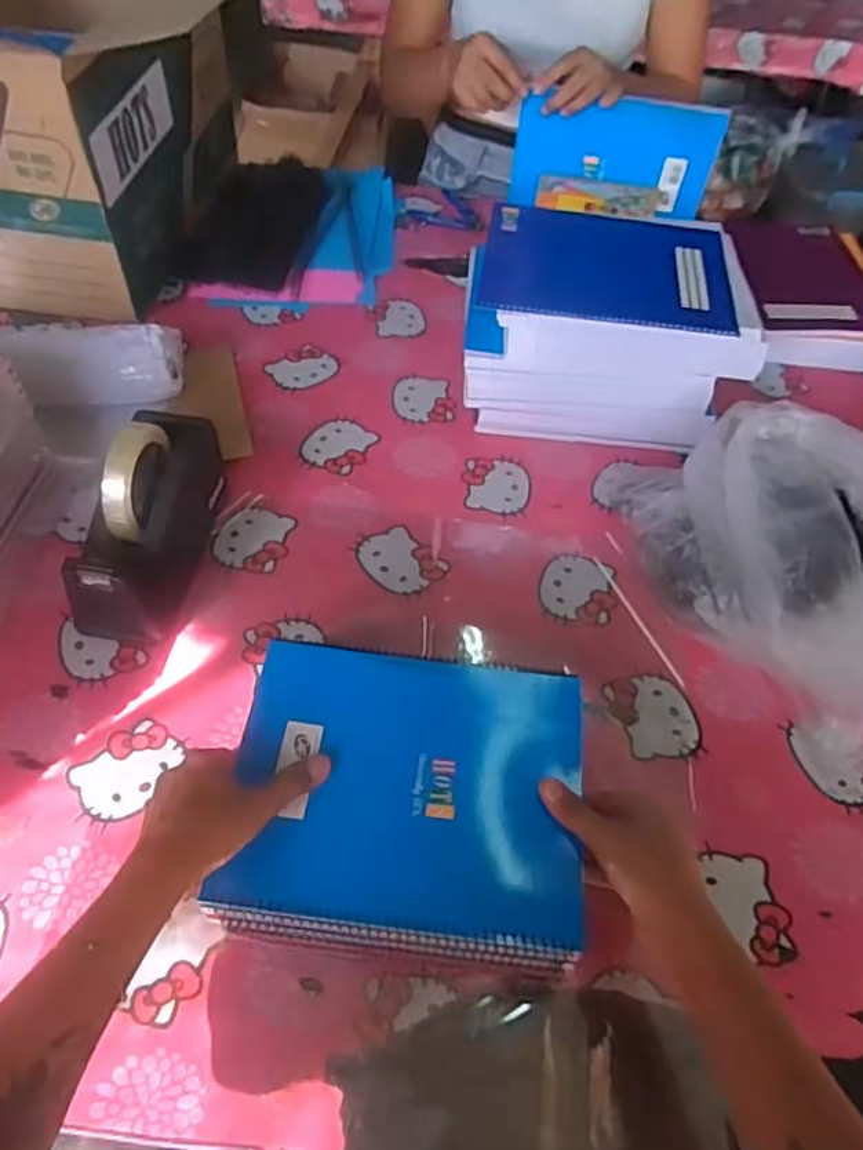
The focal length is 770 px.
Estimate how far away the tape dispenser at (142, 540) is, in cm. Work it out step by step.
Opposite edges: (190, 416), (102, 639)
Real size ≈ 21.2 cm
Size in the image = √((190 − 102)² + (639 − 416)²) = 240 px
Depth = focal length × real size ÷ size in the image = 770 × 21.2 ÷ 240 = 68.0 cm
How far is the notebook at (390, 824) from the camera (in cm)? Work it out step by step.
Opposite edges: (198, 892), (584, 890)
Real size ≈ 27.7 cm
Size in the image = √((584 − 198)² + (892 − 890)²) = 386 px
Depth = focal length × real size ÷ size in the image = 770 × 27.7 ÷ 386 = 55.3 cm
